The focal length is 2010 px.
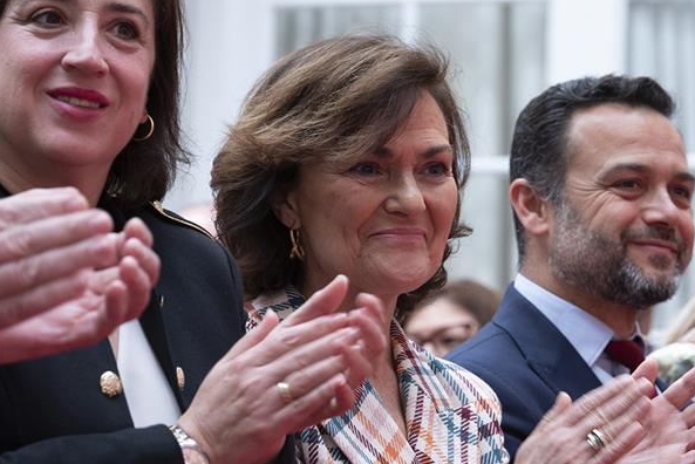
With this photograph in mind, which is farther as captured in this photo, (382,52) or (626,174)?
(626,174)

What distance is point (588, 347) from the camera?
382 centimetres

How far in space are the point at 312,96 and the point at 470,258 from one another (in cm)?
399

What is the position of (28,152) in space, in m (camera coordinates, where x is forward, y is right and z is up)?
(2.79, -0.44, 0.11)

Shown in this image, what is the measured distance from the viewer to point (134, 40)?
115 inches

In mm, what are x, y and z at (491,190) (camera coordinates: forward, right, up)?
(7203, 518, 150)

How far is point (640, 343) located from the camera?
404 centimetres

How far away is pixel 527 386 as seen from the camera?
365 cm

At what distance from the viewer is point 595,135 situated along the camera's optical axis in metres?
4.09

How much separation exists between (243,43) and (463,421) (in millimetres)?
4306

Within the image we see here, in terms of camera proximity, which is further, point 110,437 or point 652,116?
point 652,116

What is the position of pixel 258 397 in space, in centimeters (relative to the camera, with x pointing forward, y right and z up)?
(245, -11, -20)

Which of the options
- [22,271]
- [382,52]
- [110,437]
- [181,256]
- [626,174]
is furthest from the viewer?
[626,174]

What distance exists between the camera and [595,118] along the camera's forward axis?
13.5 ft

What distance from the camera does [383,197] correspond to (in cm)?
329

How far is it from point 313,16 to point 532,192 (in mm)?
3515

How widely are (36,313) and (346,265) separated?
1355 mm

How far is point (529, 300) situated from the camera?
387cm

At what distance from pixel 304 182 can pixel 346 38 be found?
11.4 inches

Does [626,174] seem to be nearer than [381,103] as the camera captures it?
No

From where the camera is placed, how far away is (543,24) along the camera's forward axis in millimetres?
7320

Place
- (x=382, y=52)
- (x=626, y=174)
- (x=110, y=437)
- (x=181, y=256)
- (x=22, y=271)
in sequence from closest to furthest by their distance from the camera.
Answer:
1. (x=22, y=271)
2. (x=110, y=437)
3. (x=181, y=256)
4. (x=382, y=52)
5. (x=626, y=174)

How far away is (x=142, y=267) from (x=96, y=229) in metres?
0.17
